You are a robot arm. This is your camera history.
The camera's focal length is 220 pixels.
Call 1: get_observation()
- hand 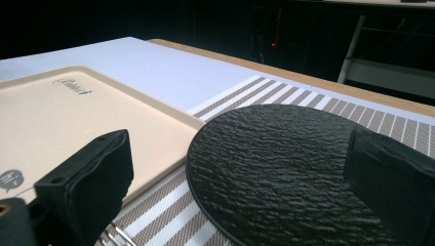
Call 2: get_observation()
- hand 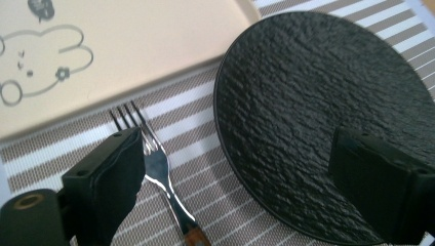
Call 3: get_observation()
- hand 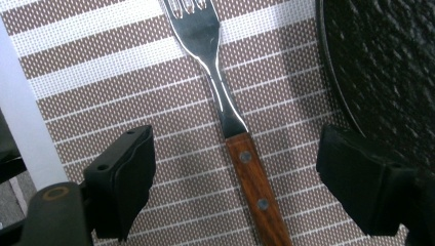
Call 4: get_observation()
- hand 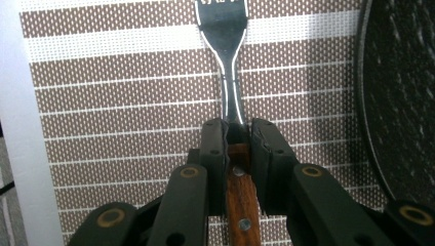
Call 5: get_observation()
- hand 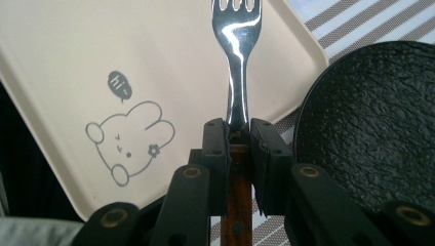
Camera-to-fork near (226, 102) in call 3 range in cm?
around 11.8 centimetres

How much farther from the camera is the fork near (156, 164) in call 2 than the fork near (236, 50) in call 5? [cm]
7.7 centimetres

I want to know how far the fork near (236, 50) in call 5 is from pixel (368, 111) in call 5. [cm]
around 17.6 centimetres

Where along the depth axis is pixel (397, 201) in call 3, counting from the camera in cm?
around 6.5 centimetres

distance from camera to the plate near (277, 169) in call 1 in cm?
around 21.7 centimetres

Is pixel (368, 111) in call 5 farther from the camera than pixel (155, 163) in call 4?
yep

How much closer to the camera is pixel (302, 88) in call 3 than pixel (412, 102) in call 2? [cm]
9.4 centimetres

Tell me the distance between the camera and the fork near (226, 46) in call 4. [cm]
around 10.2 centimetres

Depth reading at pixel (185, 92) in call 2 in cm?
around 19.8 centimetres

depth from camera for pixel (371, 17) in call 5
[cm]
around 23.2 centimetres

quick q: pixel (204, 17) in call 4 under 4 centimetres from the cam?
nope

